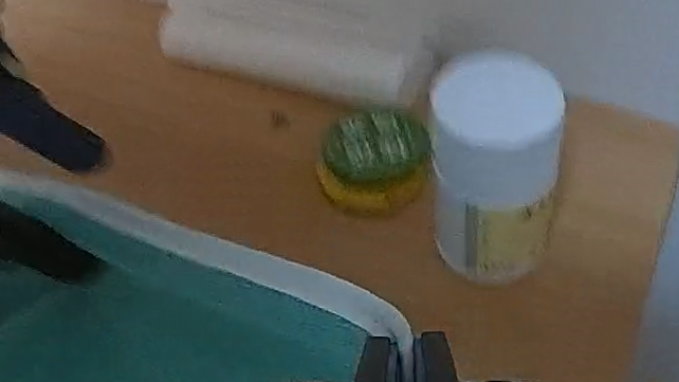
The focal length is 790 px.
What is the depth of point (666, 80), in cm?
33.1
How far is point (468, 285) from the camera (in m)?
0.29
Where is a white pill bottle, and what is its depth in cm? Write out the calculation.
Pixel: (500, 107)
Edge pixels: (434, 167), (558, 167)
Span in pixels = 558 - 434 = 124 px
Real span ≈ 4.2 cm
Depth = focal length * real span / span in pixels = 790 * 4.2 / 124 = 26.8 cm
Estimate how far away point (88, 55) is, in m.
0.38
